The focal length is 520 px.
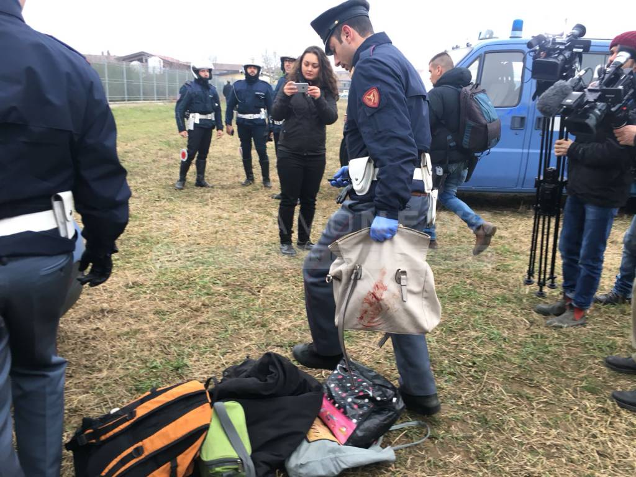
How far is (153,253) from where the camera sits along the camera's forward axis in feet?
16.9

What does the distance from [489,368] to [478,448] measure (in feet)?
2.61

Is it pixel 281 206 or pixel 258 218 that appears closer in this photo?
pixel 281 206

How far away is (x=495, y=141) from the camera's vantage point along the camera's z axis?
195 inches

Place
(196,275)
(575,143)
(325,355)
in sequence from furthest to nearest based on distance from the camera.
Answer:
1. (196,275)
2. (575,143)
3. (325,355)

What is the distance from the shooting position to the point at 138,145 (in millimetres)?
13211

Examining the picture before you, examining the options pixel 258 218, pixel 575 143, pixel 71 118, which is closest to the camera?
pixel 71 118

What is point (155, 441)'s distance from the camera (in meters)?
2.00

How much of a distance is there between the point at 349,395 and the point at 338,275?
61 centimetres

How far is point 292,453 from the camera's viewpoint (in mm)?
2242

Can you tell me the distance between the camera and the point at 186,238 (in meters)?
5.73

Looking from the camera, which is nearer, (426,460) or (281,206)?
(426,460)

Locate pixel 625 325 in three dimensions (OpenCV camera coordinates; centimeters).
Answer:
(223, 63, 379)

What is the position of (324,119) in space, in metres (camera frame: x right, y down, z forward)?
(0.06, -1.13, 4.93)

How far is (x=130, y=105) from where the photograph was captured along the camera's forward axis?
29406 mm

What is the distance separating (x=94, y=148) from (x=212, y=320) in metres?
2.16

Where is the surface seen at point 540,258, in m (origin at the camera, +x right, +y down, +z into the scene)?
(1.75, 0.16, 4.09)

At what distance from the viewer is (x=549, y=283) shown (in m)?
4.46

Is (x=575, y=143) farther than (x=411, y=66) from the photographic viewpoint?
Yes

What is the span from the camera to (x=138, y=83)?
1281 inches

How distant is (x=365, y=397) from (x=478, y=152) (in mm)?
3199

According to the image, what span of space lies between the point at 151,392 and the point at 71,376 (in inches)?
41.9

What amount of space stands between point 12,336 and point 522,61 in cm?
648
